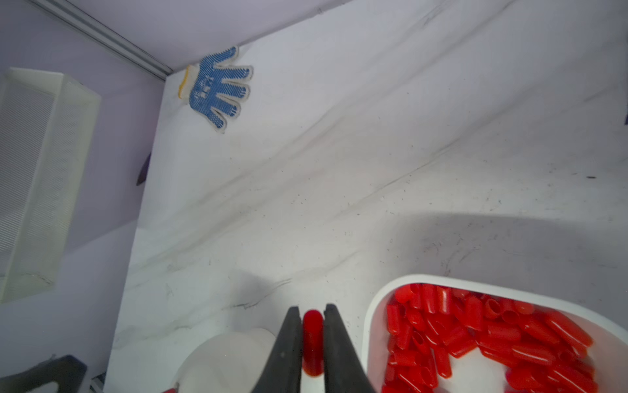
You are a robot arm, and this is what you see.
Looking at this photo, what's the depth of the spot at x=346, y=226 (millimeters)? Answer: 275 millimeters
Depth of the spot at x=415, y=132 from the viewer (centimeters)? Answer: 25 centimeters
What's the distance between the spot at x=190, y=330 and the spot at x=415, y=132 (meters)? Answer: 0.46 meters
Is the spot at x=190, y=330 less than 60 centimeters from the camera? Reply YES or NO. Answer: YES
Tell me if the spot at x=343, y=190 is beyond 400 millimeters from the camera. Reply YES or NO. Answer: NO
